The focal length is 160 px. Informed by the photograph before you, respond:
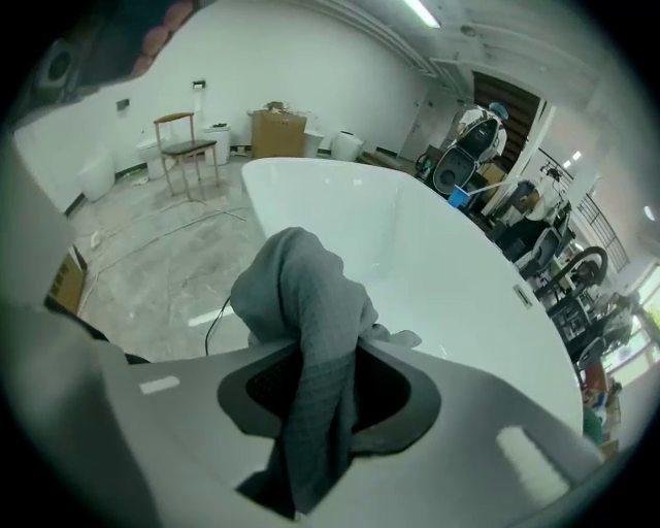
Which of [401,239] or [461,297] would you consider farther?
[401,239]

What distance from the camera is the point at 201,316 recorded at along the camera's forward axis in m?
0.70

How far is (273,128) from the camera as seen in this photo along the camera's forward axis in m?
1.47

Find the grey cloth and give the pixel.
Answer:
(299, 277)

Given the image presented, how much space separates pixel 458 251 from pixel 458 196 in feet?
0.75

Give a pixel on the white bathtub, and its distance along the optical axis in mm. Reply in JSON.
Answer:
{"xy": [433, 259], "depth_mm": 641}

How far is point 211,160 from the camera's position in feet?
5.53

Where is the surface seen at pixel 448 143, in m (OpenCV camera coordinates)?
(1.940, -2.010, 1.870)

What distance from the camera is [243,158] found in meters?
1.96

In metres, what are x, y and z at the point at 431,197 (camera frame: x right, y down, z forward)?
(0.446, -0.298, 0.603)

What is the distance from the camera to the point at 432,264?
25.48 inches

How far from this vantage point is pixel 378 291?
829 mm

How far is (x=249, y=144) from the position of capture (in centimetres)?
207.0

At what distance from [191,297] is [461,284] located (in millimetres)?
1413

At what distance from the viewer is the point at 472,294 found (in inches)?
20.53

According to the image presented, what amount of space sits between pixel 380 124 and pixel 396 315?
382.5 cm

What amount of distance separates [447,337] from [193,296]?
139.4 cm

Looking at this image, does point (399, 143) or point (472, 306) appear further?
point (399, 143)

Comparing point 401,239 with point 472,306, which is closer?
point 472,306
